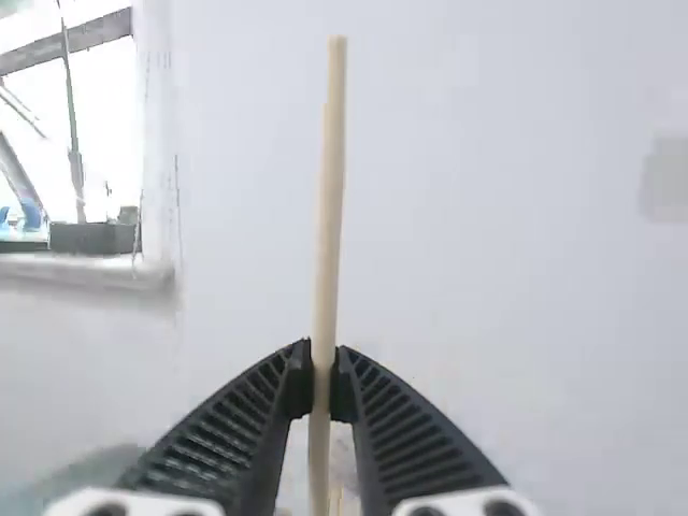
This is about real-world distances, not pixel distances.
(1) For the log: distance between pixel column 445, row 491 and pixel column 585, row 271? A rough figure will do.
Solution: about 36 cm
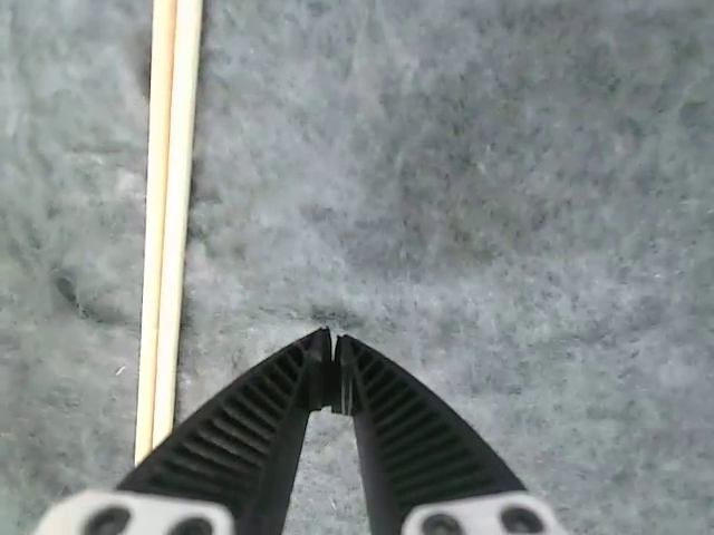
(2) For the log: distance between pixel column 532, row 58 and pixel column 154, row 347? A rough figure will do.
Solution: about 13 cm
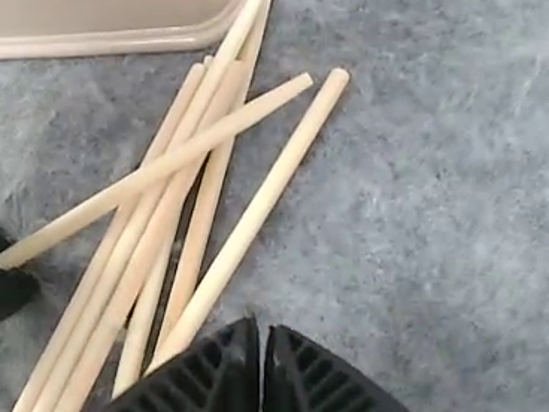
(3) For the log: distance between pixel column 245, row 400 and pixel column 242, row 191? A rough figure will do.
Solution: about 8 cm
